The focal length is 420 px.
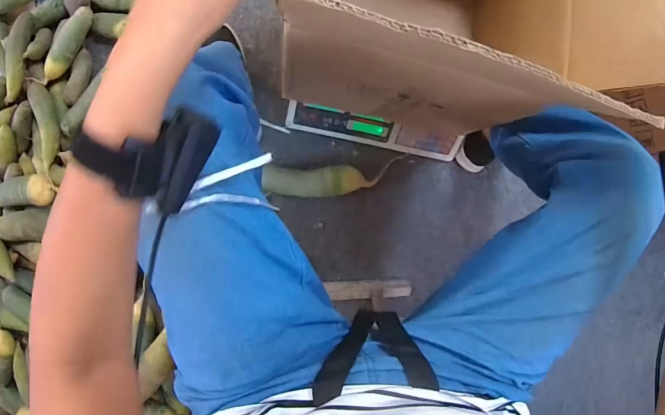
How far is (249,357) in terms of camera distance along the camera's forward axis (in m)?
0.38

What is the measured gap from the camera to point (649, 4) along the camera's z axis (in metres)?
0.29

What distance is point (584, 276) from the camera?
1.266 feet

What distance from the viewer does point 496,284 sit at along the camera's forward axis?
430 mm

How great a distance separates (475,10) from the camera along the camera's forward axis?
0.65 metres

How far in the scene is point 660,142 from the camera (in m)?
0.64

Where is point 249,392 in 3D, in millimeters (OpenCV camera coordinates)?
(-86, 186, 385)

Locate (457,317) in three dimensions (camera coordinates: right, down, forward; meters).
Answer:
(0.136, 0.124, 0.439)

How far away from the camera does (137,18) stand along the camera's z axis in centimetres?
18.8

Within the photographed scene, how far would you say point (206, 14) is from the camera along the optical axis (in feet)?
0.64

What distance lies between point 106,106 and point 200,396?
1.077 ft

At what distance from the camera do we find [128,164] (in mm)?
207

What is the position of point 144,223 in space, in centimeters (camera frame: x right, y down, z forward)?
(-14.2, 1.4, 29.4)
